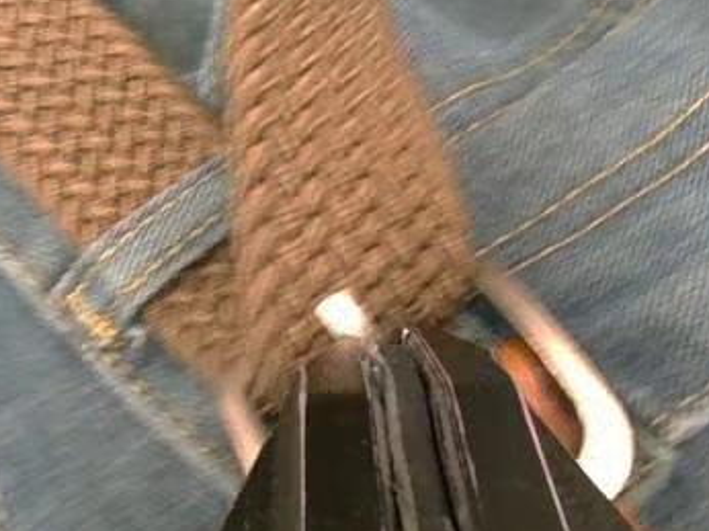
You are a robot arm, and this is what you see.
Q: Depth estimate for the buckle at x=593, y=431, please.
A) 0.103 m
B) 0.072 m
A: A)
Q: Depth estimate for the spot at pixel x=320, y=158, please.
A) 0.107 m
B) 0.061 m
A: A)
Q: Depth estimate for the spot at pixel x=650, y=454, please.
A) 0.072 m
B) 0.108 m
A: B)
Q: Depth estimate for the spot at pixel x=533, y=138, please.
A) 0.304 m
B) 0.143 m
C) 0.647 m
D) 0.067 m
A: B)
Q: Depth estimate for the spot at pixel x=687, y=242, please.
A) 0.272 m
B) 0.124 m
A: B)
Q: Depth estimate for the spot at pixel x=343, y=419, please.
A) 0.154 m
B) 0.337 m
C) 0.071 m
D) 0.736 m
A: C)
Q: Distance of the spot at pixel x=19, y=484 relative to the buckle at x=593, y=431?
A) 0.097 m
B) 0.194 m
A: A)
